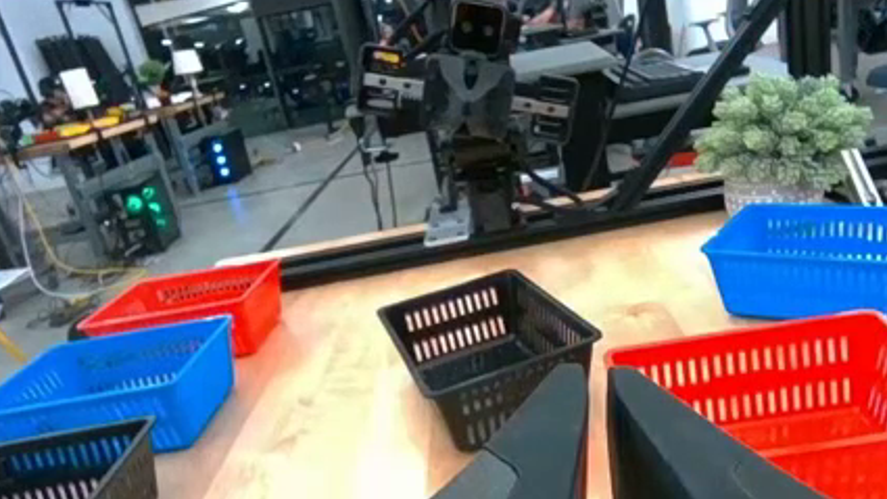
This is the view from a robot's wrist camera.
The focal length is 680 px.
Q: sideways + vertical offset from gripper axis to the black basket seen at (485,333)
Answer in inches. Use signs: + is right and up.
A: -1.8, -6.4
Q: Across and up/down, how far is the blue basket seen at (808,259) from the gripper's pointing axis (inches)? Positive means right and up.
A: 6.9, -3.3
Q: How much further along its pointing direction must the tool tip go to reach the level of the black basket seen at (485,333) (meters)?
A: 0.393
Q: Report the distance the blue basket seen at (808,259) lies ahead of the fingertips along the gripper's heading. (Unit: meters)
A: 0.334
